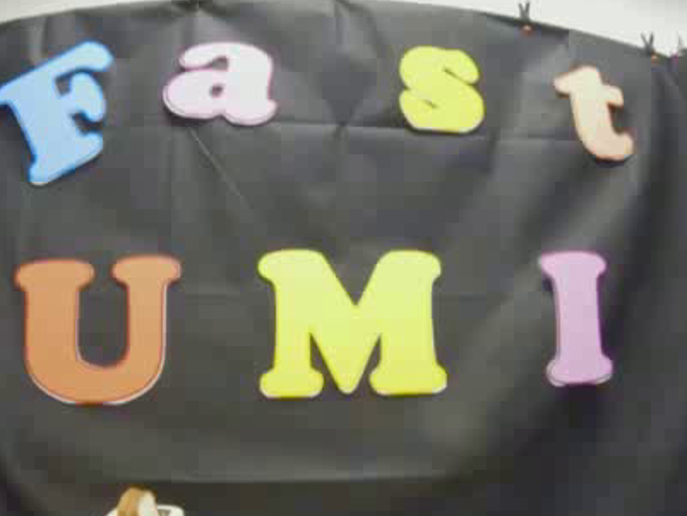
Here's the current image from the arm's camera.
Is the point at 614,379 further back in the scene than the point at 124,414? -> yes
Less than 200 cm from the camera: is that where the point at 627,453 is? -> yes
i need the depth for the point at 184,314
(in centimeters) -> ~95.5 cm
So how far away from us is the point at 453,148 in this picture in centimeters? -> ~111.7 cm
